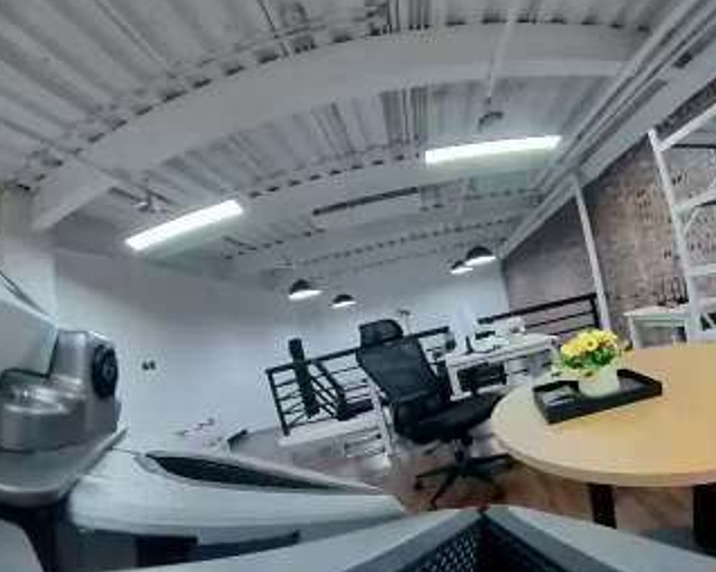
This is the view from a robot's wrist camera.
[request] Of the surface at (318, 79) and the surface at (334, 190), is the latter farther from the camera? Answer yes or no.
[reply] yes
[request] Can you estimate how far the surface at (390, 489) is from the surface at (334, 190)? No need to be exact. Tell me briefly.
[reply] 11 feet or so.
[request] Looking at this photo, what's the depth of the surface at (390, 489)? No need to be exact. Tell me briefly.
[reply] 7 feet or so.
